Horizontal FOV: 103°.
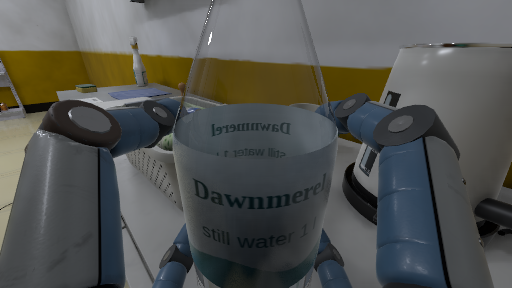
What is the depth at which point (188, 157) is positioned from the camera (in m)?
0.076

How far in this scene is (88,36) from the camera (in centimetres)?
270.7

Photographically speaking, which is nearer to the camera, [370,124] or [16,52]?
[370,124]

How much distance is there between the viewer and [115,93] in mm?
1017

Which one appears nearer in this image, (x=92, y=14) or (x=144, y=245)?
(x=144, y=245)

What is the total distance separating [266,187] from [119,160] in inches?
17.37

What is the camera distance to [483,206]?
0.695ft

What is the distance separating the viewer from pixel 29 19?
3.164 meters

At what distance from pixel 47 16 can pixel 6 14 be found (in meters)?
0.448

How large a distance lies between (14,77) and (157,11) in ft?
12.994

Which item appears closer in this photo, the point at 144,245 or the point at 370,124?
the point at 370,124

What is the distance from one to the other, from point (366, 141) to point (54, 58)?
5069 mm

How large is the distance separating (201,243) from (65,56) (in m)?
5.037

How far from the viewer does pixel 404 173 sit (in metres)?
0.063

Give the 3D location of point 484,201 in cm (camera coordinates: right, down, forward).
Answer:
(24.0, 6.0, 21.4)

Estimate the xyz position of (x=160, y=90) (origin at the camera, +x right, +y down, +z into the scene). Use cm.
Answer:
(-51.4, -28.8, 109.6)

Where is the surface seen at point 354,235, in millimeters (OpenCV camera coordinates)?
(120, 112, 249)

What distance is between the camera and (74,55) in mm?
3631

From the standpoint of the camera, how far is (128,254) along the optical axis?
0.739 ft

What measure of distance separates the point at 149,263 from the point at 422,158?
25.3 centimetres

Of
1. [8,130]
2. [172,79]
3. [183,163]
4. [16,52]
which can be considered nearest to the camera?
[183,163]

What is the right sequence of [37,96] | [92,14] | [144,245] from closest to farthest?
[144,245], [92,14], [37,96]

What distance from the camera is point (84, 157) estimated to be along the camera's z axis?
2.43 inches
